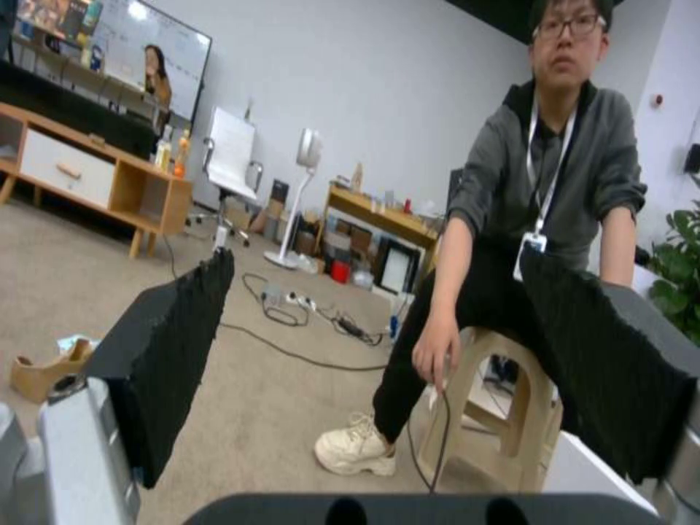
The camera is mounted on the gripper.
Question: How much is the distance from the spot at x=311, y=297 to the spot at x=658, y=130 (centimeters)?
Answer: 356.3 cm.

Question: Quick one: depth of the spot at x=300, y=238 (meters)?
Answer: 3.934 m.

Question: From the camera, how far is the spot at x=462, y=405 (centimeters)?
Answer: 118.4 cm.

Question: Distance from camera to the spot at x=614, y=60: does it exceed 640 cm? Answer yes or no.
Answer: No.

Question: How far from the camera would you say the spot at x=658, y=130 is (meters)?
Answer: 3.445 m.

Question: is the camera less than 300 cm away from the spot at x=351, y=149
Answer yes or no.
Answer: No.

